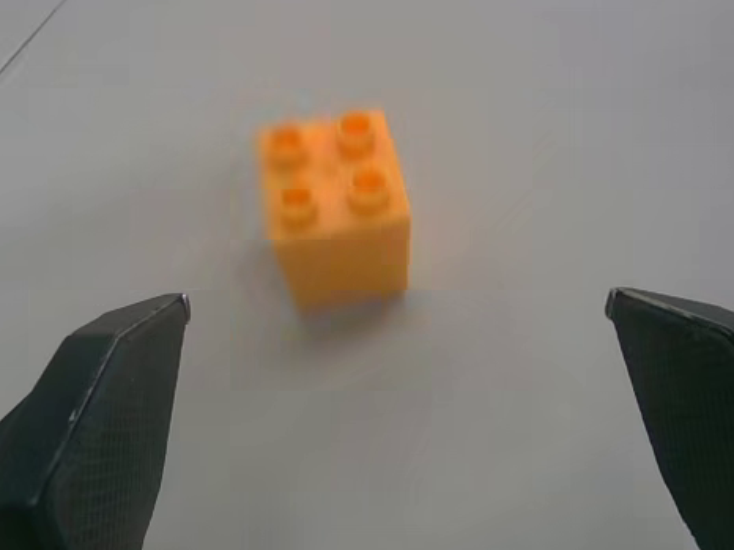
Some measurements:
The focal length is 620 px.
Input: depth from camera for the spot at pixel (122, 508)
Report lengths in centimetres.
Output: about 6.8 cm
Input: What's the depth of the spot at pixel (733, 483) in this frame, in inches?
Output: about 2.9 in
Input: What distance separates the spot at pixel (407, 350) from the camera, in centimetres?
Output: about 16.2 cm
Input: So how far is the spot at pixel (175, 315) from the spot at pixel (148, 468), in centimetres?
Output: about 2.5 cm
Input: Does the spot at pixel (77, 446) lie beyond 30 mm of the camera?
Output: yes
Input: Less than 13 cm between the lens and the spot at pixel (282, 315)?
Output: no
